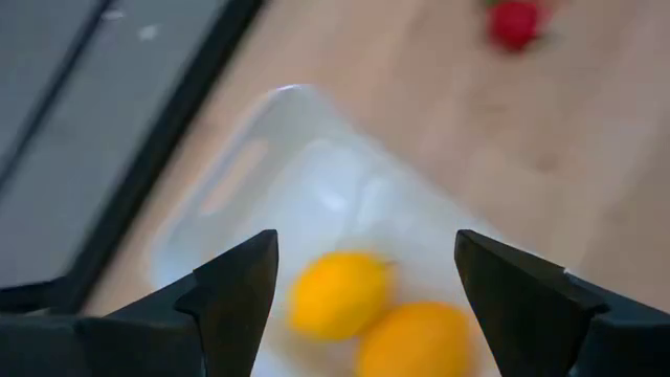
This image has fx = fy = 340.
* **the surface at <255, 154> z distance from camera:** 26.0 centimeters
* **the surface at <574, 326> z distance from camera:** 6.1 centimeters
* **the surface at <369, 102> z distance from camera:** 25.4 centimeters
* **the surface at <520, 134> z distance from camera:** 23.9 centimeters
